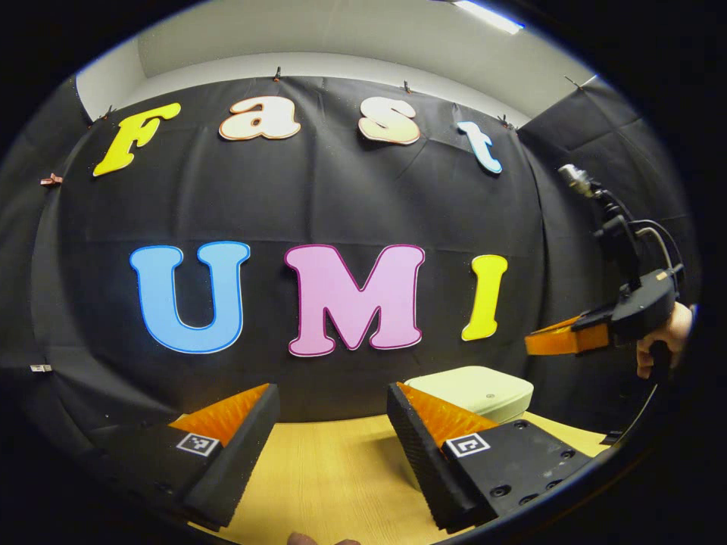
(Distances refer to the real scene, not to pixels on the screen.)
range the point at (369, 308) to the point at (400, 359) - 0.198 m
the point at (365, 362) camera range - 0.606 m
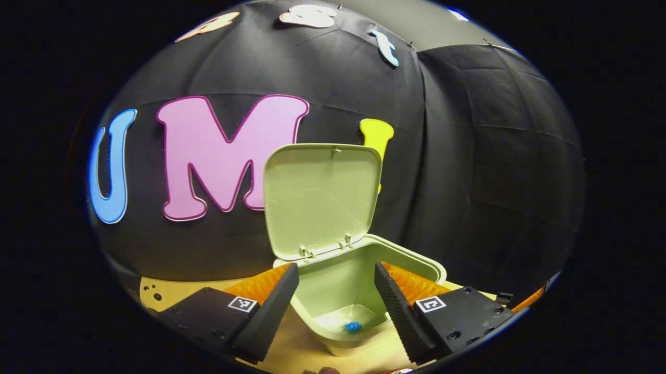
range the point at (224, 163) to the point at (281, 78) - 0.256 m
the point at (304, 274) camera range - 0.250 m
